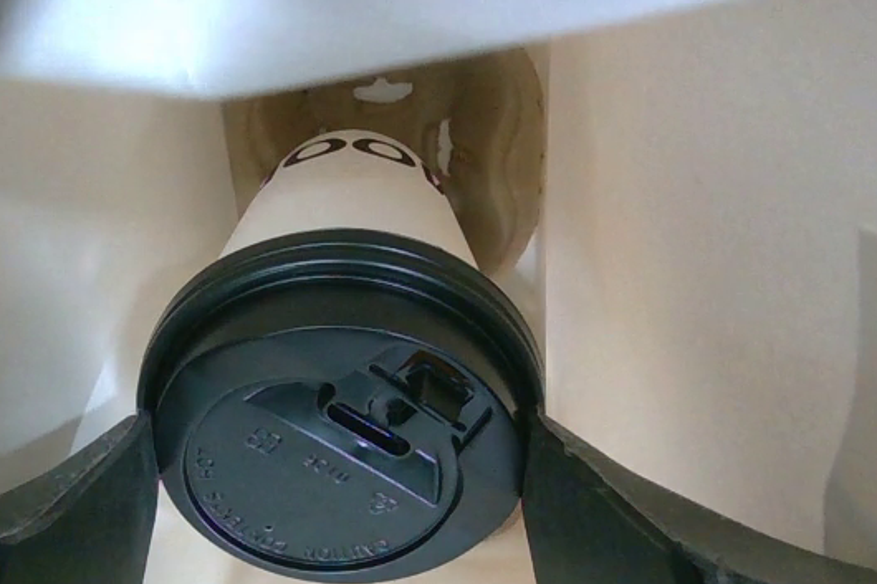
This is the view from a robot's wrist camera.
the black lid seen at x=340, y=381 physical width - 75 mm
